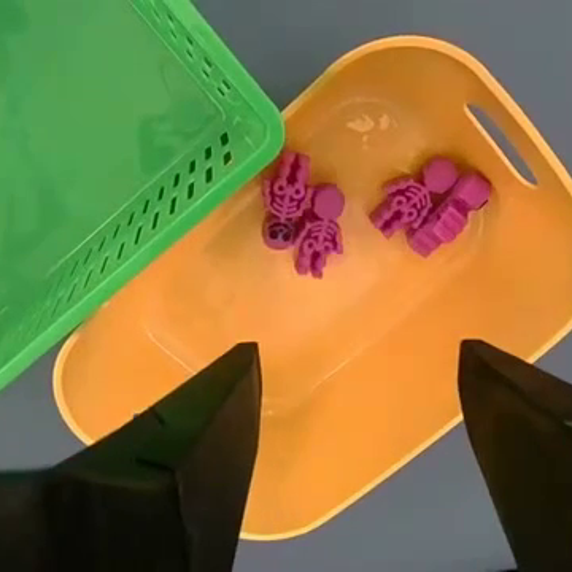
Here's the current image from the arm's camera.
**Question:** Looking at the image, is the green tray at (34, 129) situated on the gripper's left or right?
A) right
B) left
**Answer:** B

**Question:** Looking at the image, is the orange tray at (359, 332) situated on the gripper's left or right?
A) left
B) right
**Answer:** B

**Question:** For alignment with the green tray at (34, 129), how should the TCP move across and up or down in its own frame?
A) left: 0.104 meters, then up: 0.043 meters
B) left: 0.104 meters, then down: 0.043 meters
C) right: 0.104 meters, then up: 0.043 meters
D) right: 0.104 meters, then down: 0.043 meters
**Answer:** A

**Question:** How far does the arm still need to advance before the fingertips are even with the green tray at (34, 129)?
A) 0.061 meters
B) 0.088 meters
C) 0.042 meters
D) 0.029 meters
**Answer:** B

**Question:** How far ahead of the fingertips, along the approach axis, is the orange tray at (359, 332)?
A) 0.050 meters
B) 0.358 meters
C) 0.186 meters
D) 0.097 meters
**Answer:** D

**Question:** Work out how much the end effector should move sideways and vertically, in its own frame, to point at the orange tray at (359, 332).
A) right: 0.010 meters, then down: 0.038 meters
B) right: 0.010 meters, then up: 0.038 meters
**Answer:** A

